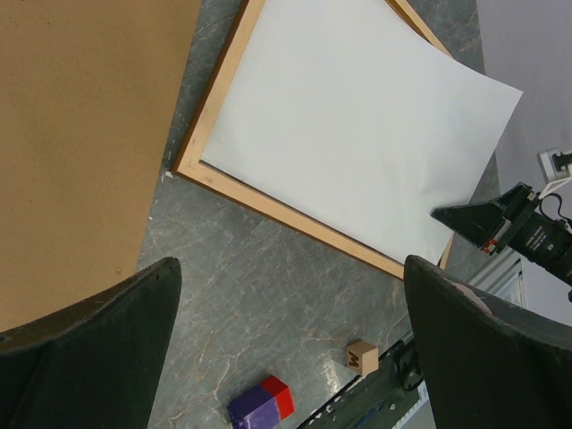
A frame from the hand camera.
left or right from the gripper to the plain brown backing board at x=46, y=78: left
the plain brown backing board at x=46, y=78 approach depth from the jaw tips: 18.3 centimetres
